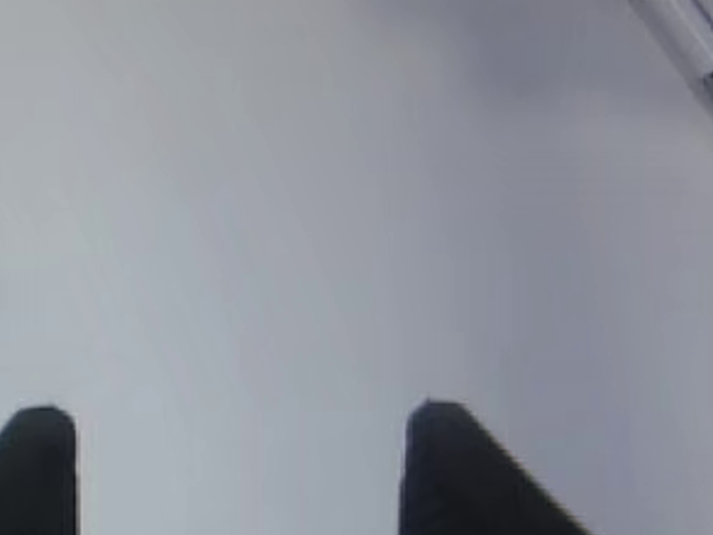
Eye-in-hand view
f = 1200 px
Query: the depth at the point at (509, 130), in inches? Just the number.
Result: 13.3
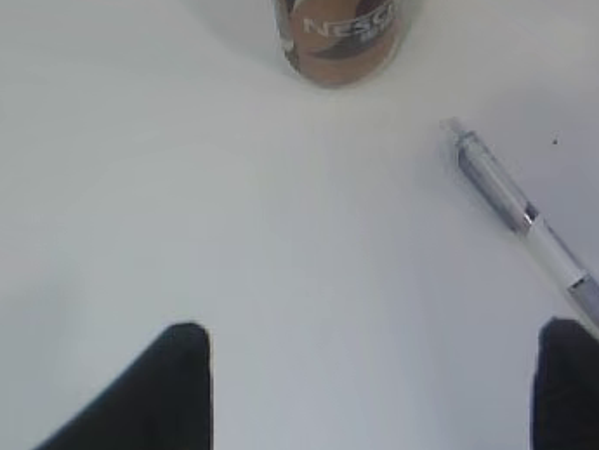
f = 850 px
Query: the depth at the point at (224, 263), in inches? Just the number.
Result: 15.4
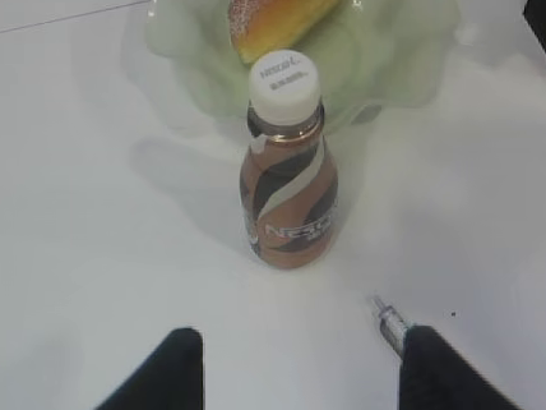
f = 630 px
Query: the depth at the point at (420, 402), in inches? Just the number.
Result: 4.1
